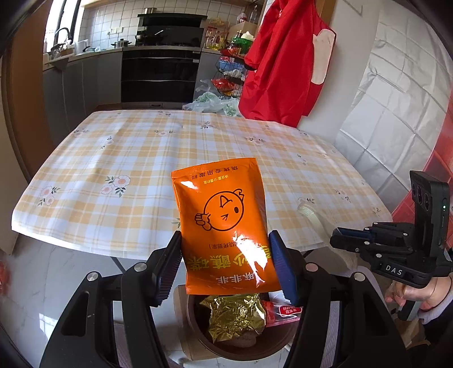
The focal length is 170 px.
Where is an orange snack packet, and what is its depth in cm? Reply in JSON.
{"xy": [220, 202], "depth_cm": 12.6}
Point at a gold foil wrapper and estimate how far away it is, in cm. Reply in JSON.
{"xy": [235, 314], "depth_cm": 30.3}
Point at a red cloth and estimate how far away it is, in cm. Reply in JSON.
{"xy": [280, 92], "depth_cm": 63.1}
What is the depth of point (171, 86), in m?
1.68
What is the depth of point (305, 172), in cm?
50.3
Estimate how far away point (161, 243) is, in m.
0.25
